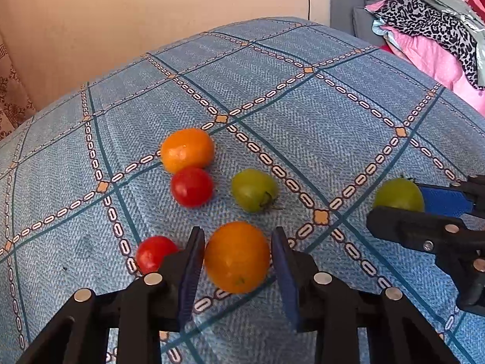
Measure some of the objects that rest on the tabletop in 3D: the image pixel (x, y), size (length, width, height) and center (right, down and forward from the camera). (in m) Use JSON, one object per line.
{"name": "red cherry tomato", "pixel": [191, 187], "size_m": [0.028, 0.021, 0.022], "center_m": [-0.033, 0.006, 0.160]}

